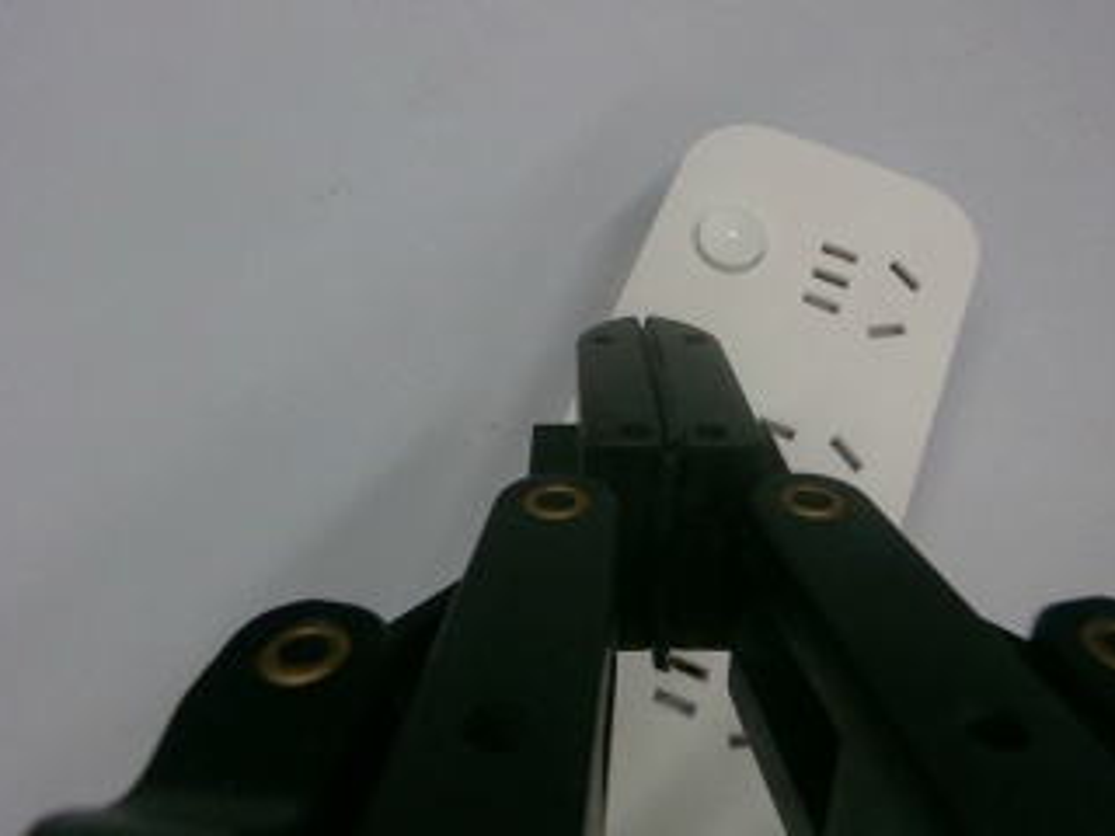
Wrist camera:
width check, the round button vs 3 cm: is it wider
No
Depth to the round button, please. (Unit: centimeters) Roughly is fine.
Approximately 16 cm.
